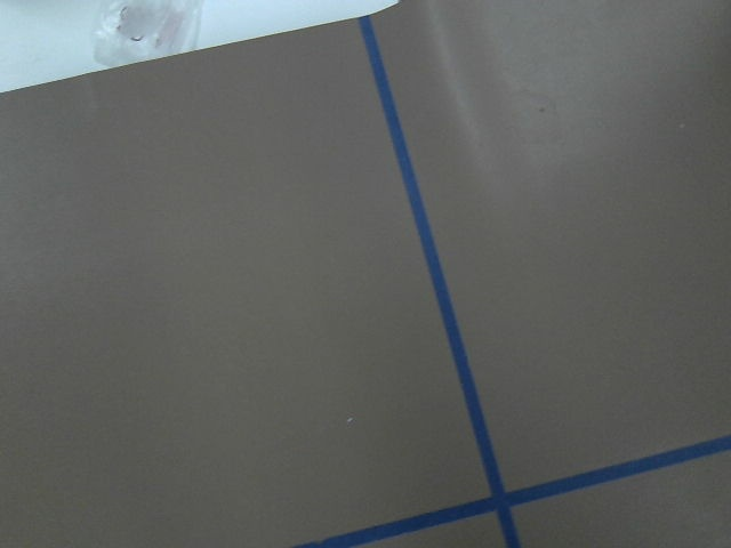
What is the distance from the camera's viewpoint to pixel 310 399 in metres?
0.395

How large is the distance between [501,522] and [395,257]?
0.686 ft

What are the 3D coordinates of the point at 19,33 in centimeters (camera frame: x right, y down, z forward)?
(-36.4, -25.5, 55.3)

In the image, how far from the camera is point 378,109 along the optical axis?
432 millimetres

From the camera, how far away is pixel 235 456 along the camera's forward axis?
1.274ft

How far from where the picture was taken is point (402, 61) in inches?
17.25

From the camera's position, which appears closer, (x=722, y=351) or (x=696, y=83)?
(x=722, y=351)

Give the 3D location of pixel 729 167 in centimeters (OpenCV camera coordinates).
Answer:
(29.4, -8.8, 42.7)

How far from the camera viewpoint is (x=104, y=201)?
417 millimetres

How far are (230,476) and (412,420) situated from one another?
13.9cm

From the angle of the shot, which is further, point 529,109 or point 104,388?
point 529,109

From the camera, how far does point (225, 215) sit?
416mm

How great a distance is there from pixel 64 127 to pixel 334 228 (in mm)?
234

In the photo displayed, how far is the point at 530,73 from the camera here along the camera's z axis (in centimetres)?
43.8

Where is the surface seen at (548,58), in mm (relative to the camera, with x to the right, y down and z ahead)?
(152, -181, 441)

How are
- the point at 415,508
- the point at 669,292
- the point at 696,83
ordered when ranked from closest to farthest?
the point at 415,508, the point at 669,292, the point at 696,83

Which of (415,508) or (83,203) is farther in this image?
(83,203)

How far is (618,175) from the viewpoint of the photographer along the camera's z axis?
0.425 meters

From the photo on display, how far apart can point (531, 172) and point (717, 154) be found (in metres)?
0.154

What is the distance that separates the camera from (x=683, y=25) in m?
0.447

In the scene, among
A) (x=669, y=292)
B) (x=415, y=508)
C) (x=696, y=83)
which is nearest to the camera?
(x=415, y=508)

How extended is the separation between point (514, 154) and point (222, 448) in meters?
0.320

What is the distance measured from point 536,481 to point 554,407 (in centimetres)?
5.5
